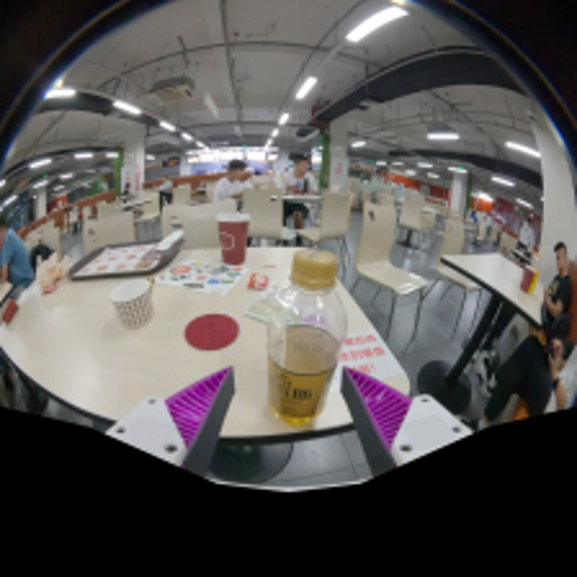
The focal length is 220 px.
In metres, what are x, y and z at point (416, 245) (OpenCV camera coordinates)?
(2.299, -0.754, 3.596)

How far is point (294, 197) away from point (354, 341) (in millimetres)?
2070

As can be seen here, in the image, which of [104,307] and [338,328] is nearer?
[338,328]

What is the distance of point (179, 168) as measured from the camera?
608.4 centimetres

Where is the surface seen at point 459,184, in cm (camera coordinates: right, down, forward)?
(565.2, -343.1, 518.3)

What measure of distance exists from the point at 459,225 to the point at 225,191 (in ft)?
7.976

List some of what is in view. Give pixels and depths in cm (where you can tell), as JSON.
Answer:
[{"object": "clear plastic bottle", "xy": [305, 349]}, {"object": "round red coaster", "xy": [212, 331], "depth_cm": 34.1}, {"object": "printed leaflet", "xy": [364, 349], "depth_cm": 32.6}, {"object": "red cup", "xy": [233, 240], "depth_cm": 54.8}, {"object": "round white table", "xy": [91, 361]}, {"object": "white ribbed paper cup", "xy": [135, 302], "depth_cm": 30.4}]

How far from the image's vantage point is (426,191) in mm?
6434

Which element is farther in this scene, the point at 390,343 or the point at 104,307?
the point at 390,343

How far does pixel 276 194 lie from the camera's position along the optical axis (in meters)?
1.740

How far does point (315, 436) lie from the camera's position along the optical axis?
0.683 ft

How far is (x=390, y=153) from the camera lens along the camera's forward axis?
624.8 cm

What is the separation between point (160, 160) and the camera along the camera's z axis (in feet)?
18.725

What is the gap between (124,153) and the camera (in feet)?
14.458

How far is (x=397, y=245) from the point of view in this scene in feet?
12.171

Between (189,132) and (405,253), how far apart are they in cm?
714.6

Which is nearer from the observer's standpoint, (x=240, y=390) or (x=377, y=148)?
(x=240, y=390)

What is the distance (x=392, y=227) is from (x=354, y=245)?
200.4 centimetres
